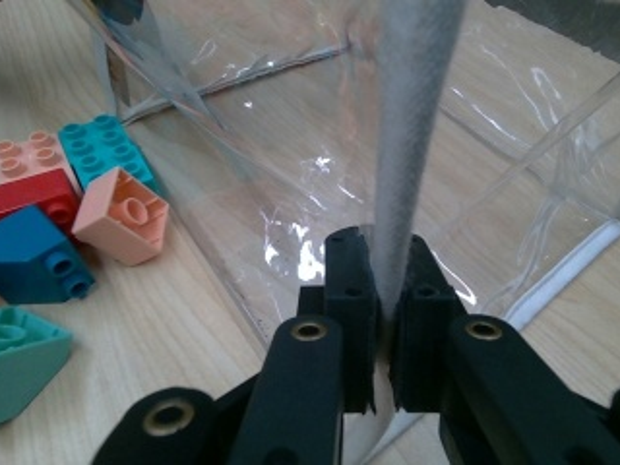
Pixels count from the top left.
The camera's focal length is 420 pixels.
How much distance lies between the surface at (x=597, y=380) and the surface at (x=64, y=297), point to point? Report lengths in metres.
0.229
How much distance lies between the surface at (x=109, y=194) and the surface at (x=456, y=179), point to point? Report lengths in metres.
0.184
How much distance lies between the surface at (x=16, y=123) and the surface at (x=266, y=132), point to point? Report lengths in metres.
0.160
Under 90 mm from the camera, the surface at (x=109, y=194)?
No
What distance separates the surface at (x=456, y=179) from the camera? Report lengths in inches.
9.7
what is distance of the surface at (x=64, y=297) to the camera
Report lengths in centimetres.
18.9
